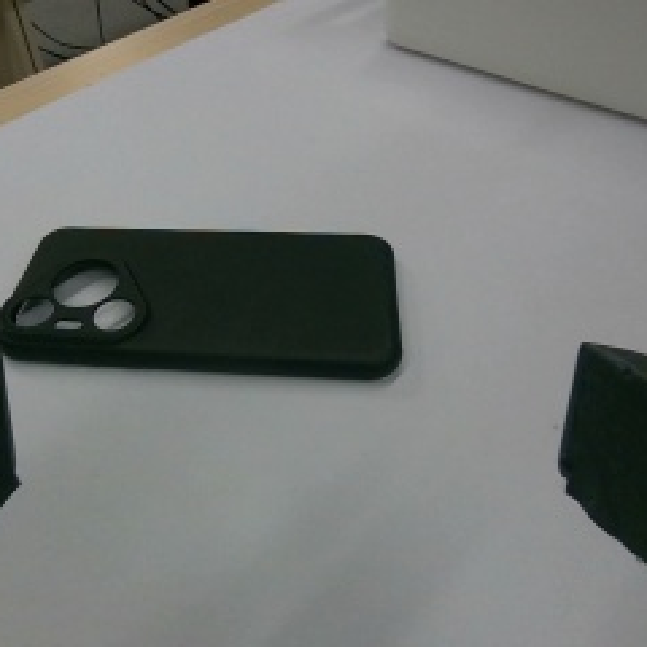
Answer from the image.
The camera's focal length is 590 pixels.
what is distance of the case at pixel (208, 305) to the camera 0.241 meters.
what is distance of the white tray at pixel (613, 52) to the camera 0.318 meters.
